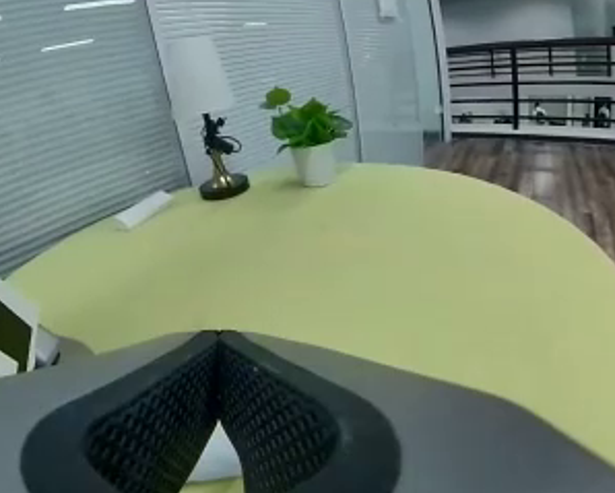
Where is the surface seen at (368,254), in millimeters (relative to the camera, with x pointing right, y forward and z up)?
(86, 458, -12)

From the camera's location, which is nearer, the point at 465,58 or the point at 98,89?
the point at 98,89

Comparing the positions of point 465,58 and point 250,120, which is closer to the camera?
point 250,120

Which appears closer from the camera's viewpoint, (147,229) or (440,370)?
(440,370)

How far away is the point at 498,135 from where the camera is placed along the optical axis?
319.2 cm

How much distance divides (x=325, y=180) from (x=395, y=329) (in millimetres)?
437

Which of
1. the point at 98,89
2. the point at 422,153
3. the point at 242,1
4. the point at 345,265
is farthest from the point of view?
the point at 422,153

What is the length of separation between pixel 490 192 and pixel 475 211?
78 mm

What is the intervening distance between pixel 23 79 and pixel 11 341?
2.398ft

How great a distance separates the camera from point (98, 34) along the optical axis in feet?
1.810

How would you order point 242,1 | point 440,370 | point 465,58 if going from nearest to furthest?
point 440,370 → point 242,1 → point 465,58

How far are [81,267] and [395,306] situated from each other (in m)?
0.530

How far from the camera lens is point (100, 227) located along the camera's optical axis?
651 millimetres

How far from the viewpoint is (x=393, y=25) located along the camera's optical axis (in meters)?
1.878

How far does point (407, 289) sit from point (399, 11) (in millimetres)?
2428

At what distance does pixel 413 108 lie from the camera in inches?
93.27

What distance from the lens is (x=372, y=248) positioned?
1.543 feet

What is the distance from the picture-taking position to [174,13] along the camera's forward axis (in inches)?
27.42

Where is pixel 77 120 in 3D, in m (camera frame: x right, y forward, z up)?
(-0.568, 0.592, 0.298)

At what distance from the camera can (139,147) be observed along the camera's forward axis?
0.755 metres

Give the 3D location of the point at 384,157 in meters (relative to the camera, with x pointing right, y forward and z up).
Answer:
(0.530, 2.061, 0.568)

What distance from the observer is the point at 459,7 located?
290.6 centimetres

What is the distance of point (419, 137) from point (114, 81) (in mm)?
2491
